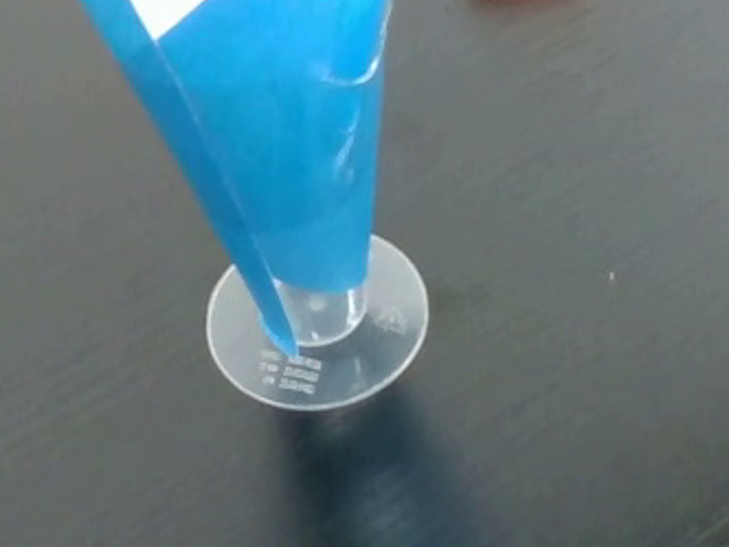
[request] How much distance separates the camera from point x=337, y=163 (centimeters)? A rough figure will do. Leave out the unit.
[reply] 25
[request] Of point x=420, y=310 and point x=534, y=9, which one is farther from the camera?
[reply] point x=534, y=9
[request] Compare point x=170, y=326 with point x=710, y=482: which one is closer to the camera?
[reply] point x=710, y=482
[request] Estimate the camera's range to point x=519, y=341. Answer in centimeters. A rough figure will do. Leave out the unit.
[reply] 31
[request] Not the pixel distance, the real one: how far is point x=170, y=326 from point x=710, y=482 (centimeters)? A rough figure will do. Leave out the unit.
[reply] 13
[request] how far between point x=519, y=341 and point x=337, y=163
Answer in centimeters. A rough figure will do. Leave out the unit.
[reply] 8
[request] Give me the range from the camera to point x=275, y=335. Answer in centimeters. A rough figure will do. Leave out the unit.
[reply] 31
